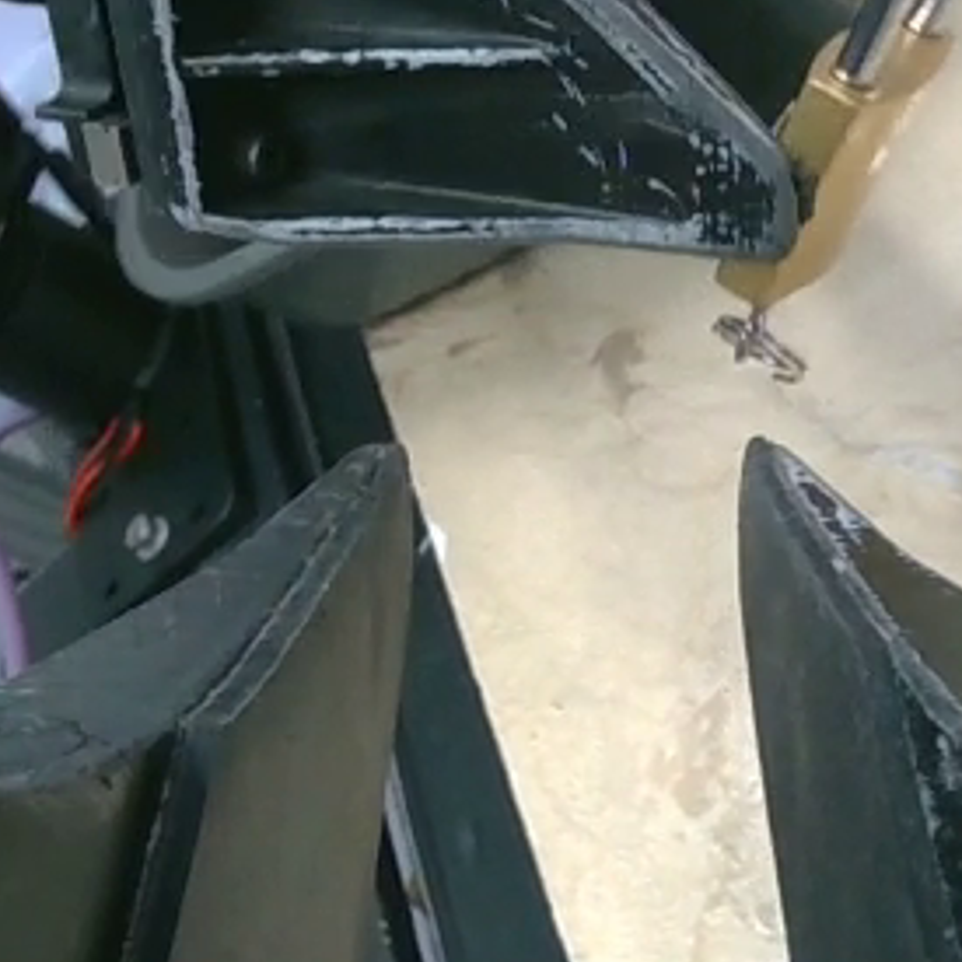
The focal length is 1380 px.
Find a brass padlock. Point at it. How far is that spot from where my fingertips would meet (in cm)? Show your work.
Where the fingertips would meet: at (567, 474), depth ≈ 14.9 cm
Brass padlock: at (837, 131), depth ≈ 16.0 cm
Forward = object depth - fingertip depth = 16.0 - 14.9 = 1.1 cm
Right of the fingertips ≈ 3.1 cm
Down from the fingertips ≈ -3.8 cm
Total distance = sqrt(forward^2 + right^2 + down^2) = sqrt(1.1^2 + 3.1^2 + (-3.8)^2) = 5.0 cm
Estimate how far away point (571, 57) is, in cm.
16.5
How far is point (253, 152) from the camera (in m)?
0.18
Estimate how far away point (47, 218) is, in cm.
43.4
